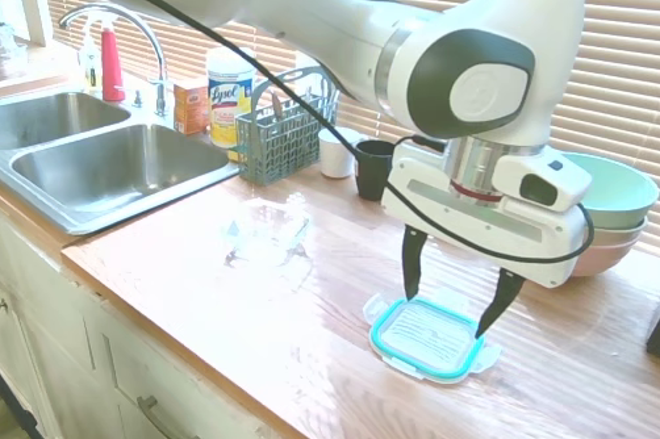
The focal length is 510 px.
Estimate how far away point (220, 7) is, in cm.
30.5
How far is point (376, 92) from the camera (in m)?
0.429
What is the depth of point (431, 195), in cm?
53.5
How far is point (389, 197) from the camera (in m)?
0.571
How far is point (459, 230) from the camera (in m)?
0.520
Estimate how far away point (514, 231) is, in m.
0.479
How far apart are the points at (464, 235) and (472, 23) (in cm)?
21.8
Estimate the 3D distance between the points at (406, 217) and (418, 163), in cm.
6.4
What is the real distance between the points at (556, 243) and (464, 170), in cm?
10.1
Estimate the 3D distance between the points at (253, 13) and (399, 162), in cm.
23.7
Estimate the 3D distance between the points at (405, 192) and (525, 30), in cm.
20.5
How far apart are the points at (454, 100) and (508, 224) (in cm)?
16.4
